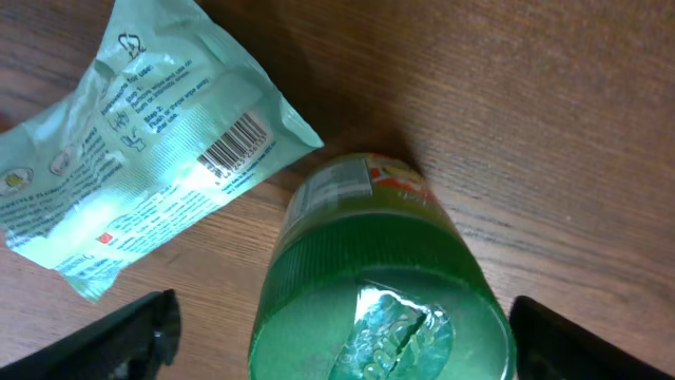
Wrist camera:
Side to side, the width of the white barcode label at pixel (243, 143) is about 1.3 cm.
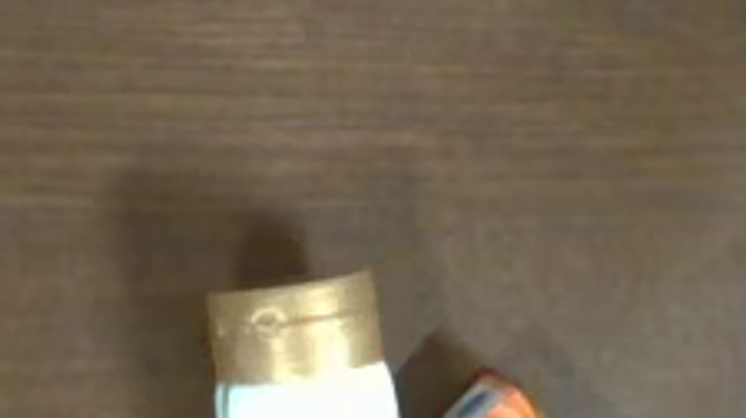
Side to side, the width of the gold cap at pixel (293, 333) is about 2.4 cm.
